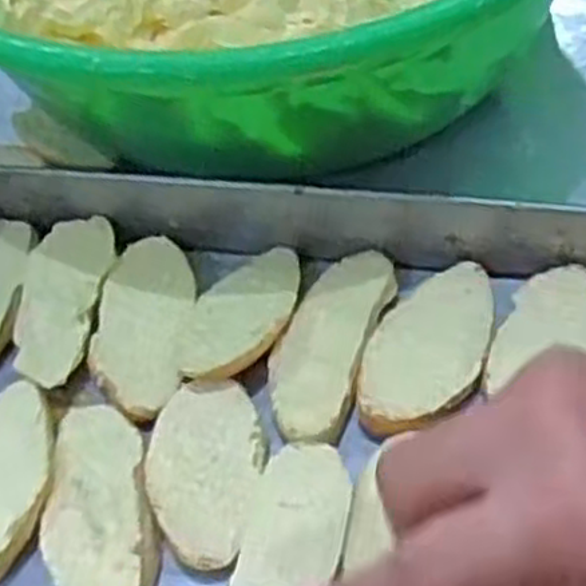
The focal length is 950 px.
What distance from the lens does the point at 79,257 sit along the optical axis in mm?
468

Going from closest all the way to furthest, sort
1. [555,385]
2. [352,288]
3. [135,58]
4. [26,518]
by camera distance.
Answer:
[555,385]
[135,58]
[26,518]
[352,288]

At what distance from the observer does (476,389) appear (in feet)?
1.353

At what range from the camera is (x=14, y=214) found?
1.616ft

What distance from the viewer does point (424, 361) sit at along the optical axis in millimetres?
419

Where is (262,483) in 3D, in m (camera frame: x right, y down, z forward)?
(-0.012, 0.076, 0.399)

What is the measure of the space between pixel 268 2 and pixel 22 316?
19.1cm

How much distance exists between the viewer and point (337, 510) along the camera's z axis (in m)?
0.386

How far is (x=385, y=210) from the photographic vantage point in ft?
1.431

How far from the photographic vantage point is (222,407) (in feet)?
1.387

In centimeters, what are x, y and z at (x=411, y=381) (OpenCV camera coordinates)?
(5.1, 3.8, 41.3)

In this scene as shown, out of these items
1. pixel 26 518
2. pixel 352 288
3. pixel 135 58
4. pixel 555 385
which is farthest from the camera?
pixel 352 288

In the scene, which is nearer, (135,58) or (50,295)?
(135,58)

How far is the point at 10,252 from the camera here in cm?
48.2

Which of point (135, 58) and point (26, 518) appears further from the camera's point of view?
point (26, 518)

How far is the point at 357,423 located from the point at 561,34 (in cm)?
27.5

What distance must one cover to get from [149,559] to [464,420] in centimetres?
18.7

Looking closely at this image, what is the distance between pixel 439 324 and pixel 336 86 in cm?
11.8

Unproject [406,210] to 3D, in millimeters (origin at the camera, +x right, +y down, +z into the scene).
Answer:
(52, -38, 435)

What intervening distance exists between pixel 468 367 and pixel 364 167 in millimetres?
131

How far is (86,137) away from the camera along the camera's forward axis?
50.7cm

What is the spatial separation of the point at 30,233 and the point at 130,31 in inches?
4.47
